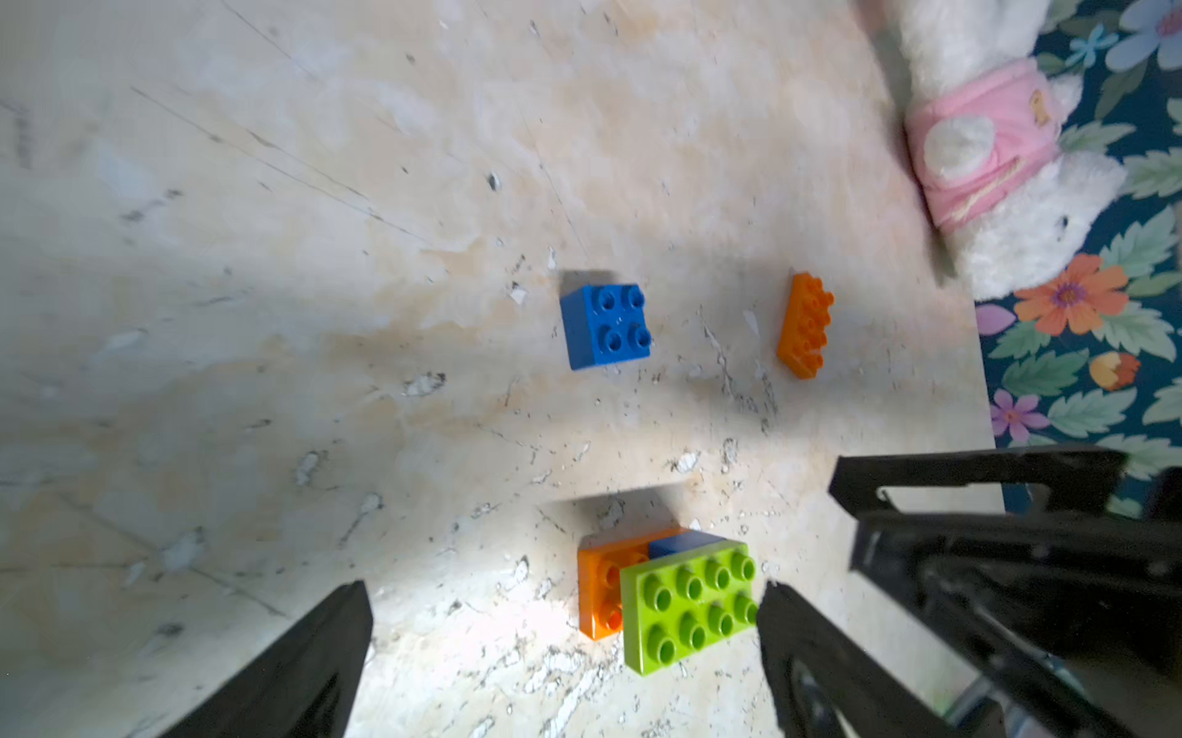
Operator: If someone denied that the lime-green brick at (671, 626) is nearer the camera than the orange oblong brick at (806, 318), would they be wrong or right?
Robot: Wrong.
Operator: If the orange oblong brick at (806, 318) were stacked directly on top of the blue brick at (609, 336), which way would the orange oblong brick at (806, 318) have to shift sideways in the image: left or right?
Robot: Left.
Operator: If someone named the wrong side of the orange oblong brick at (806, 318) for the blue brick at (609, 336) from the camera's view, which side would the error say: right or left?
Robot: Right.
